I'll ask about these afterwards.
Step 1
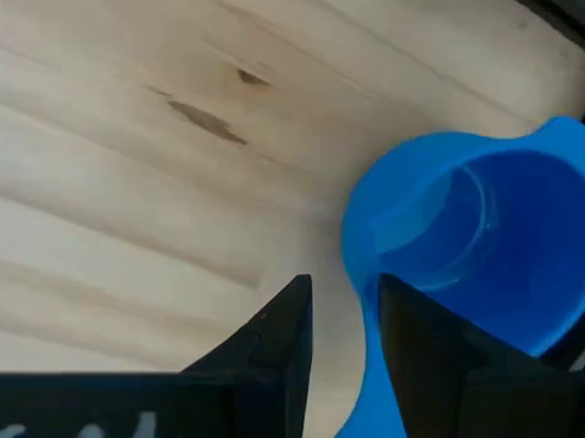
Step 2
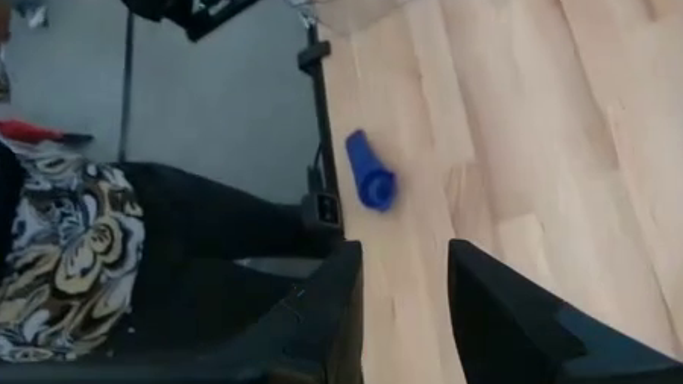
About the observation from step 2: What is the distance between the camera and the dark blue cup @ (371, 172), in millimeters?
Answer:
620 mm
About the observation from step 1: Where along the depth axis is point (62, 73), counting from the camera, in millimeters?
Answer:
128 mm
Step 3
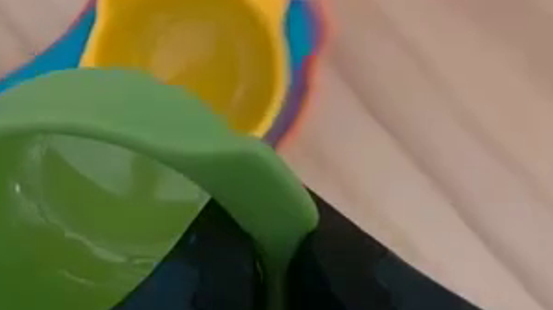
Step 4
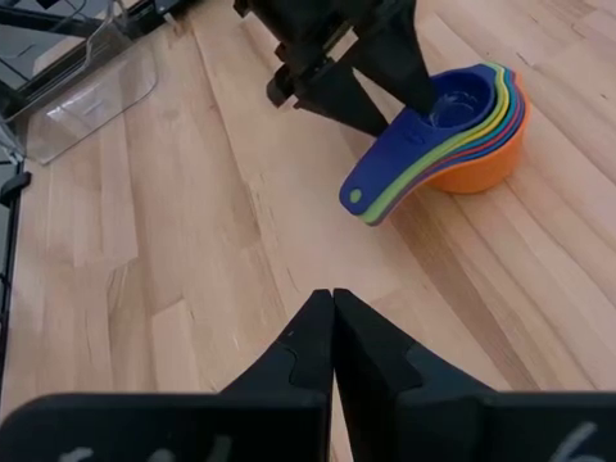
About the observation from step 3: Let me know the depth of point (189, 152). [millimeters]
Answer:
84 mm
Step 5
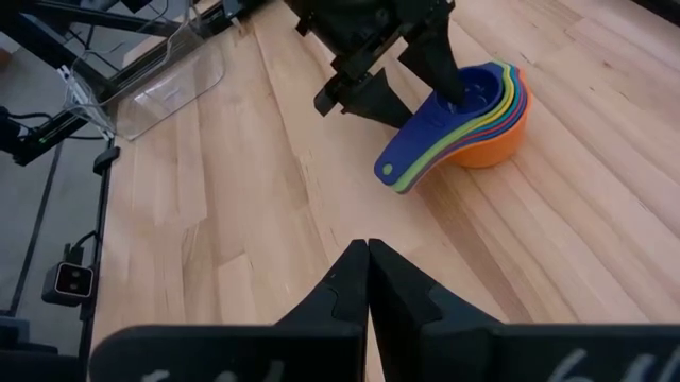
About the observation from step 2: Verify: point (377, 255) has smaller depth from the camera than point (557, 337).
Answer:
no
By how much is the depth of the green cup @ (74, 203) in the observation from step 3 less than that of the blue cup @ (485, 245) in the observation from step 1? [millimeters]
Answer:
40 mm
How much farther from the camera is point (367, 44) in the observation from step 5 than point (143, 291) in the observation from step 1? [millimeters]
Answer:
118 mm
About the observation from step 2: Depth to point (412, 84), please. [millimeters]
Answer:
639 mm
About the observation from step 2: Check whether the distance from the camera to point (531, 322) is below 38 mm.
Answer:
no
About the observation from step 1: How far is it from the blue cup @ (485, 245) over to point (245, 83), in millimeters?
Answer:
115 mm
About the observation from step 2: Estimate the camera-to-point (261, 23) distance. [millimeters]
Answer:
2187 mm
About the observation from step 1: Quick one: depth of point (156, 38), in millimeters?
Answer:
129 mm
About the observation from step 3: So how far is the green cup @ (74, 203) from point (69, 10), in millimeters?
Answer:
159 mm
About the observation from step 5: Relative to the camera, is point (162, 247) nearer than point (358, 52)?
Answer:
no
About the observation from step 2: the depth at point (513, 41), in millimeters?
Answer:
567 mm
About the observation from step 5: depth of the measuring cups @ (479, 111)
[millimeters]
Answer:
276 mm
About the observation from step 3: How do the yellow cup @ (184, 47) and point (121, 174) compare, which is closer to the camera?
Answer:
point (121, 174)
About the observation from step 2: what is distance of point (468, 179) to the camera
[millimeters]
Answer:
569 mm
